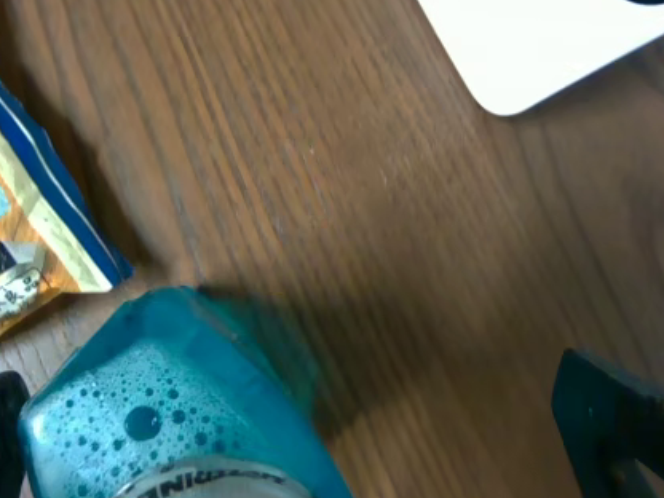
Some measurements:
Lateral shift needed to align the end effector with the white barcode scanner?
For the white barcode scanner: 8.4 cm to the right.
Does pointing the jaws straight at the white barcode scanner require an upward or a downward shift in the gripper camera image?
Head up to aim at the white barcode scanner.
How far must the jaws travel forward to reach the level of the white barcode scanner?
Approximately 10.5 cm.
